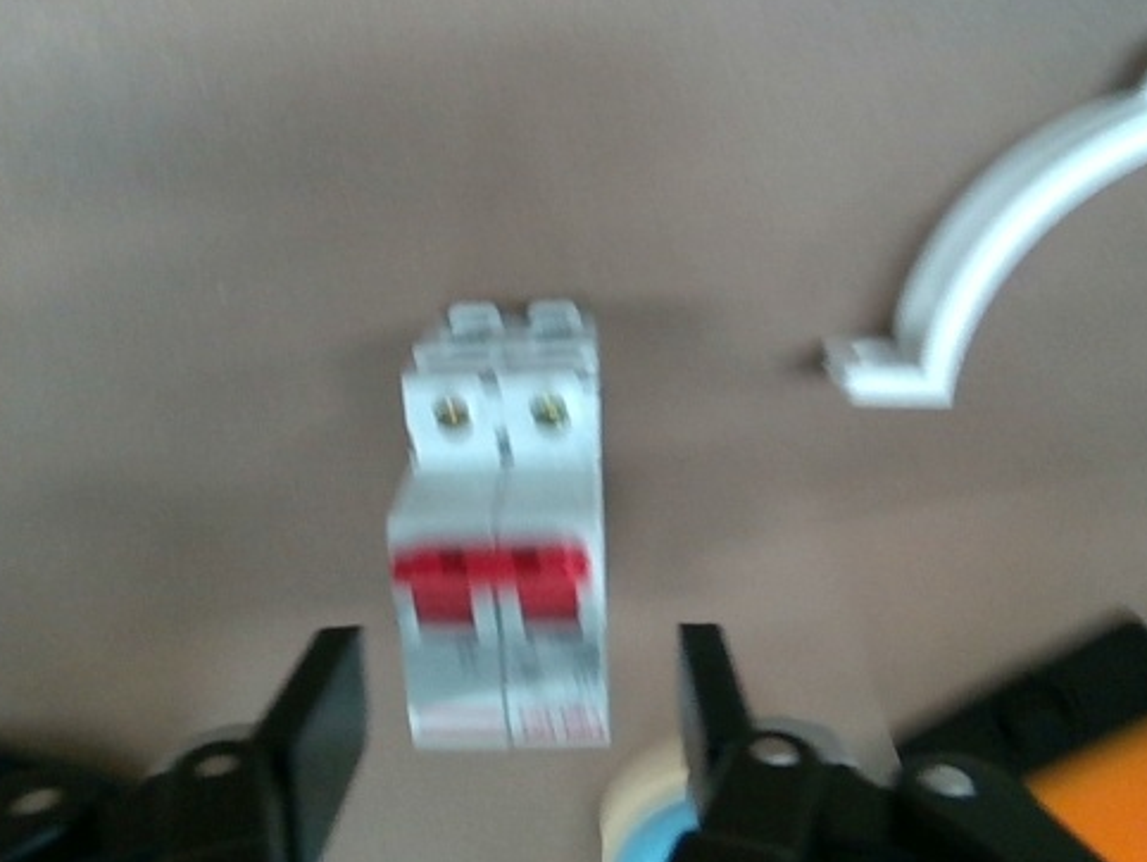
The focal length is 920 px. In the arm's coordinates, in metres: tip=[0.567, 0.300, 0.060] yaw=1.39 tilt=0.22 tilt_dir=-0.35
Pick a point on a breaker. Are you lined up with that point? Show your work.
Breaker: pixel (496, 520)
Going straight down, the gripper lands at: (518, 667)
Error right in the picture ~ -0.002 m
Error up in the picture ~ 0.029 m
Picture right, in the arm's axes = (cos(yaw), sin(yaw)) = (cos(1.39), sin(1.39)) = (0.180, 0.984)
Picture up, in the arm's axes = (-sin(yaw), cos(yaw)) = (-0.984, 0.180)
Move = error right * picture right + error up * picture up = -0.002 * (0.180, 0.984) + 0.029 * (-0.984, 0.180) = (-0.029, 0.003) m
Target = tip + move = (0.567, 0.300) + (-0.029, 0.003) = (0.538, 0.303) m
Length of the move = sqrt((-0.029)**2 + 0.003**2) = 0.029 m
Lined up (within 0.02 m)? 0.029 >= 0.02, so no
